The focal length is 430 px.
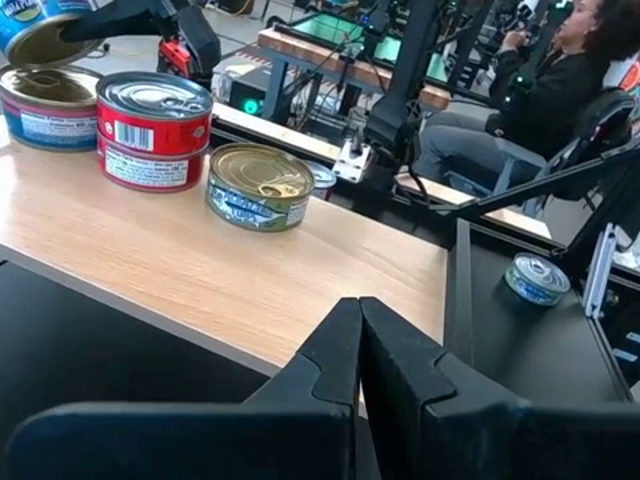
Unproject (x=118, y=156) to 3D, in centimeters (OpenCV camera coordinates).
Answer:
(-15.1, -6.2, 32.3)

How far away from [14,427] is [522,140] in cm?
212.5

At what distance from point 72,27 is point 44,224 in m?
0.16

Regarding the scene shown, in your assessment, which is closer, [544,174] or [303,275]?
[303,275]

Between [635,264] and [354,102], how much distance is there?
2.33 m

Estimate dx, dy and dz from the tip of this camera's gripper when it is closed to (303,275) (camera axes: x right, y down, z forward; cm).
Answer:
(-2.2, 0.5, 19.4)

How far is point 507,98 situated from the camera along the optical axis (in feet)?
6.01

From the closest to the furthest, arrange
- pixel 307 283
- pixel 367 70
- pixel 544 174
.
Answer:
pixel 307 283
pixel 367 70
pixel 544 174

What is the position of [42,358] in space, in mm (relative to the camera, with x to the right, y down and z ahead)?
(-233, 99, 360)

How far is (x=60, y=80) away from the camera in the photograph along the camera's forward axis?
358 millimetres

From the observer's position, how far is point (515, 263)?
65.5 cm

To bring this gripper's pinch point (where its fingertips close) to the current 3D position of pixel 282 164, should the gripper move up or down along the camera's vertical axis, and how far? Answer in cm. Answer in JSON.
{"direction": "up", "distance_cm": 8.5}

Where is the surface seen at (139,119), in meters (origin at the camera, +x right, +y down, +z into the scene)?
(-0.128, -0.085, 0.306)

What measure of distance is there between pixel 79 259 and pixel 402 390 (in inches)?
9.70

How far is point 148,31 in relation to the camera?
336mm

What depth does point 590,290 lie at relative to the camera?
668mm

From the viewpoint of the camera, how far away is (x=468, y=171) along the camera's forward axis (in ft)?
7.26

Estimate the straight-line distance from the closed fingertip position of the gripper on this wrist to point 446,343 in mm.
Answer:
186

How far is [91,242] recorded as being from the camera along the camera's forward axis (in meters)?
0.27

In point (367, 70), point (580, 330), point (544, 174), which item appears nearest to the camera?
point (580, 330)

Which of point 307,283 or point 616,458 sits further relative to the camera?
point 307,283

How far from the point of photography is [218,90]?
2733mm

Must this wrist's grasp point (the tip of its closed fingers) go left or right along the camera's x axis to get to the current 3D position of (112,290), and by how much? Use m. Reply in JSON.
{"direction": "left", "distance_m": 0.129}

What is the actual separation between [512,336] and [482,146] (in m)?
1.74

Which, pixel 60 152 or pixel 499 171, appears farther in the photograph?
pixel 499 171

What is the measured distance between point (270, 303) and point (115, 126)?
0.17 meters

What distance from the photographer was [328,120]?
2945 mm
